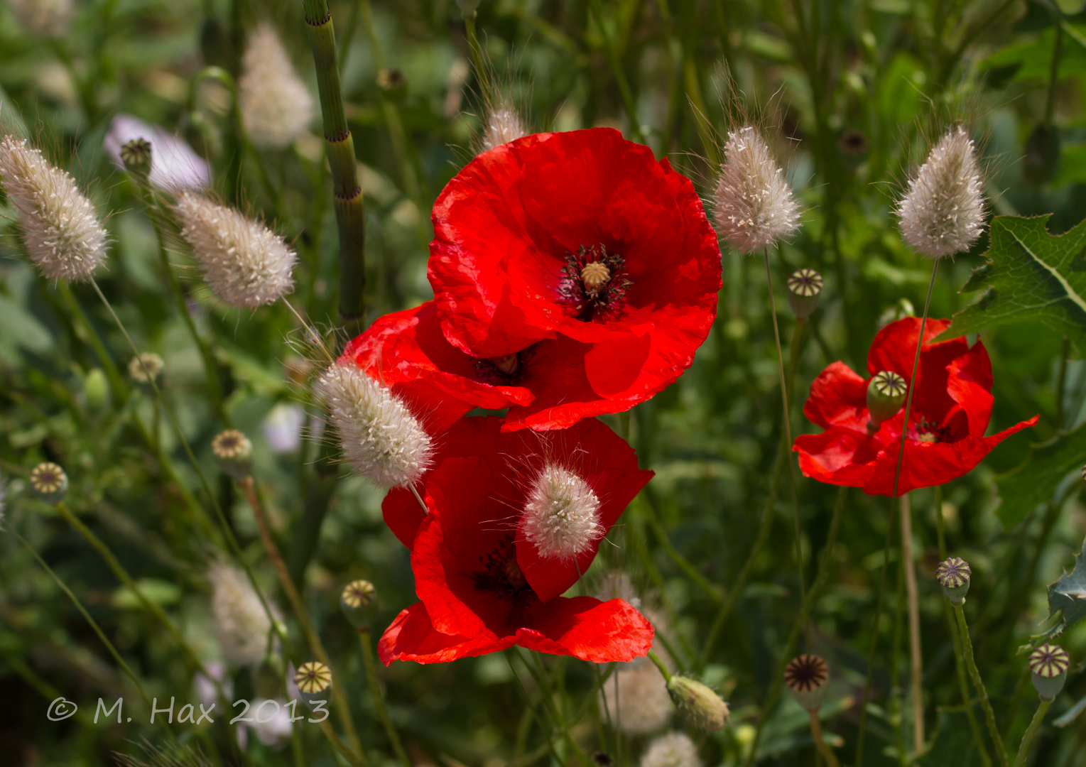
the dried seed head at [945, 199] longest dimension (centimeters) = 2.8
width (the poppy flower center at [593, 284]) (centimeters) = 1.7
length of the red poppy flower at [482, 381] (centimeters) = 6.9
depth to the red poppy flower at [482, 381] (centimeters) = 32.1
